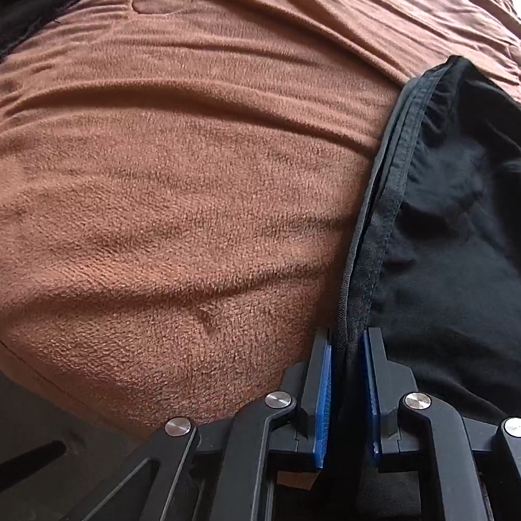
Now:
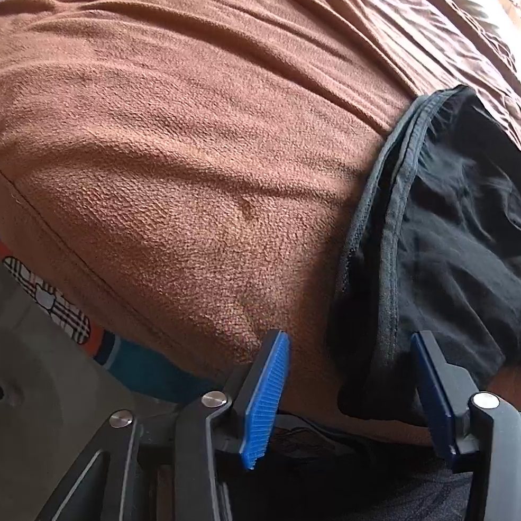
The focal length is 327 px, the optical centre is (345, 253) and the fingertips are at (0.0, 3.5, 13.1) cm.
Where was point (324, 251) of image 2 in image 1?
[303, 340]
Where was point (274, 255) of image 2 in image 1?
[245, 365]
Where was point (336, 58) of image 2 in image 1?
[297, 67]
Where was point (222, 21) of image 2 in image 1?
[153, 72]
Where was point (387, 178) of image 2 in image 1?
[368, 217]
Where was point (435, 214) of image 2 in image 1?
[434, 242]
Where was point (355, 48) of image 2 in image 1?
[320, 44]
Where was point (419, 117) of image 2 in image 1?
[409, 114]
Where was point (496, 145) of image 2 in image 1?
[506, 119]
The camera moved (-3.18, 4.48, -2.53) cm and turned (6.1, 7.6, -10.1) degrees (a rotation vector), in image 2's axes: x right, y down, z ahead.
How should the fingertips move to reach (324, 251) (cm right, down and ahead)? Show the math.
In image 1: (303, 340)
Lens distortion: small
With the camera's turn undone = (303, 340) rotated by (-6.1, -7.6, 10.1) degrees = (237, 368)
Disparity in y = 368 - 251 = 117 px
Pixels from centre = 368 - 253 = 115 px
Depth = (focal length * move down - pixels from centre * move ahead) / disparity = (327 * 4.48 - 115 * (-2.53)) / 117 = (1464.96 - (-290.95)) / 117 = 1755.91 / 117 = 15.0 cm
Right of the camera = (x - centre x) * depth / focal length = (324 - 345) * 15.0 / 327 = -1.0 cm
Down from the camera = (y - centre y) * depth / focal length = (251 - 253) * 15.0 / 327 = -0.1 cm
From the fingertips = (right, down, depth) - fingertips = (-1.0, -0.1, 15.0) - (0.0, 3.5, 13.1) = (-1.0, -3.6, 1.9) cm
Is that point where the fingertips would close? no
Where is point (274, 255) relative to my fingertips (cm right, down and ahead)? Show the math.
In image 1: (245, 365)
Lens distortion: significant, but it mostly cancels in the depth
With the camera's turn undone = (245, 365) rotated by (-6.1, -7.6, 10.1) degrees = (166, 387)
Disparity in y = 387 - 255 = 132 px
Pixels from centre = 387 - 253 = 134 px
Depth = (focal length * move down - pixels from centre * move ahead) / disparity = (327 * 4.48 - 134 * (-2.53)) / 132 = (1464.96 - (-339.02)) / 132 = 1803.98 / 132 = 13.7 cm
Right of the camera = (x - centre x) * depth / focal length = (274 - 345) * 13.7 / 327 = -3.0 cm
Down from the camera = (y - centre y) * depth / focal length = (255 - 253) * 13.7 / 327 = 0.1 cm
From the fingertips = (right, down, depth) - fingertips = (-3.0, 0.1, 13.7) - (0.0, 3.5, 13.1) = (-3.0, -3.4, 0.6) cm
Is that point where the fingertips would close? no
